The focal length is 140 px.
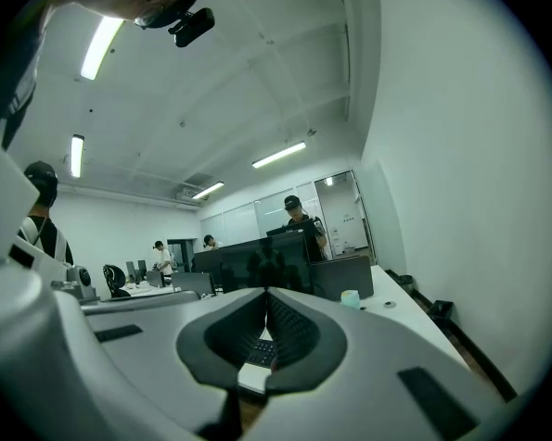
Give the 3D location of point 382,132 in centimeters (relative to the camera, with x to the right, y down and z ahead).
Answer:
(138.2, -113.6, 137.9)

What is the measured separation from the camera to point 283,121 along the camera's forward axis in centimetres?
240.2

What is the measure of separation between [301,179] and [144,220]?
4.57 meters

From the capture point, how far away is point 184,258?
4162mm

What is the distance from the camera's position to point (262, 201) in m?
3.62

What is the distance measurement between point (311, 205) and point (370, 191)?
4.334ft

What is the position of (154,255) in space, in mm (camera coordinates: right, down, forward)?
(-3557, 1030, 3254)

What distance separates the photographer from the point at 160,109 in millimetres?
1470

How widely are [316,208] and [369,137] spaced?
1.76 m

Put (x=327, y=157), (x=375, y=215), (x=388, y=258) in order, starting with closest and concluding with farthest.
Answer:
(x=388, y=258)
(x=375, y=215)
(x=327, y=157)

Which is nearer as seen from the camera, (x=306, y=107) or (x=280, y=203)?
(x=306, y=107)

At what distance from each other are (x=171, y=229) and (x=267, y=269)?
4.56 m

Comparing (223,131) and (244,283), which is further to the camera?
(223,131)

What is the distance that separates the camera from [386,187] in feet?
6.04

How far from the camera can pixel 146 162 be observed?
2.43 m

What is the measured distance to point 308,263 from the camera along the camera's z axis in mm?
692

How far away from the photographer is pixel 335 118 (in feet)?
9.06
